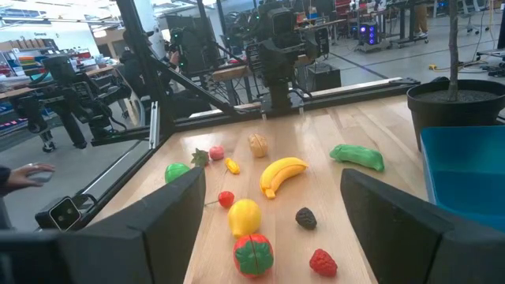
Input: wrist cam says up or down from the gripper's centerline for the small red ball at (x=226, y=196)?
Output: down
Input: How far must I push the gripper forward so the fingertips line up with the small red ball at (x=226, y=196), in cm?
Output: 24.2 cm
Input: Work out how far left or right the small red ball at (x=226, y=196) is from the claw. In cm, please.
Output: 4.9 cm left
